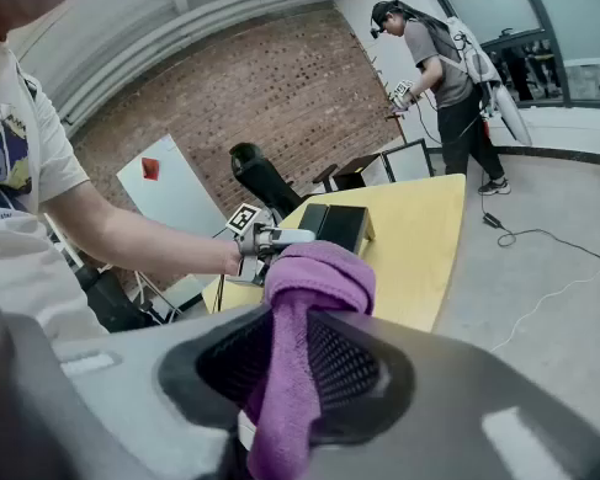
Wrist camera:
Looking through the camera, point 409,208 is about 1.3 feet away.
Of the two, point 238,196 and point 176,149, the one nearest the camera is point 176,149.
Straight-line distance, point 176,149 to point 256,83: 3.9 feet.
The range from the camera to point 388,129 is 7.0 feet.
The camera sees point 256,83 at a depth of 5.0 feet.
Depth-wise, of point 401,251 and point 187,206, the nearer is point 401,251.
